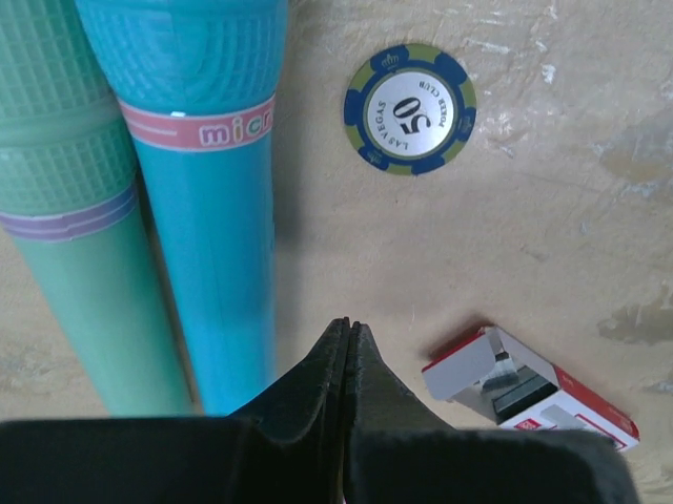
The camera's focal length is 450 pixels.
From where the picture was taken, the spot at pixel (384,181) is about 15.1 cm away.
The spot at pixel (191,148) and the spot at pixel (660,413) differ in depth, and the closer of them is the spot at pixel (191,148).
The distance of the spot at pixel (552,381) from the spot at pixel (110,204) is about 18.2 cm.
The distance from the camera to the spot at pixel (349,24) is 12.4 cm.
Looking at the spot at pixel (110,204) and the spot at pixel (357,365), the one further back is the spot at pixel (110,204).
